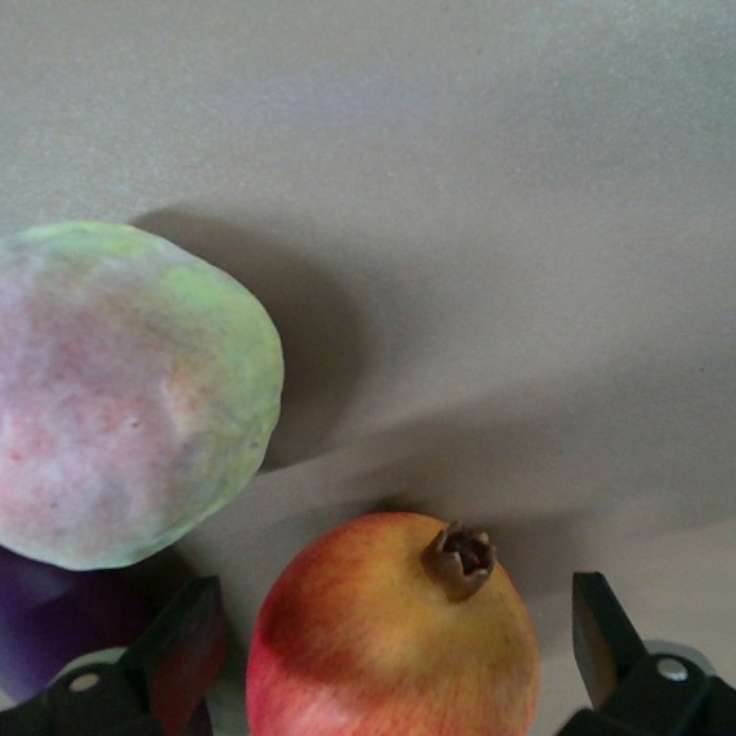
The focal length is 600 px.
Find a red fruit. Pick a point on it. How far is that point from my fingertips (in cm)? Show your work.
Where the fingertips would meet: at (398, 586), depth ~ 16.4 cm
Red fruit: at (391, 632), depth ~ 13.1 cm
Forward = object depth - fingertip depth = 13.1 - 16.4 = -3.3 cm
Right of the fingertips ~ 0.1 cm
Down from the fingertips ~ -0.2 cm
Straight-line distance = sqrt(forward**2 + right**2 + down**2) = sqrt((-3.3)**2 + 0.1**2 + (-0.2)**2) = 3.3 cm
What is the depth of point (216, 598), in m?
0.145
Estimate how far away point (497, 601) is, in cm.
14.5
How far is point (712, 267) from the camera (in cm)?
15.8
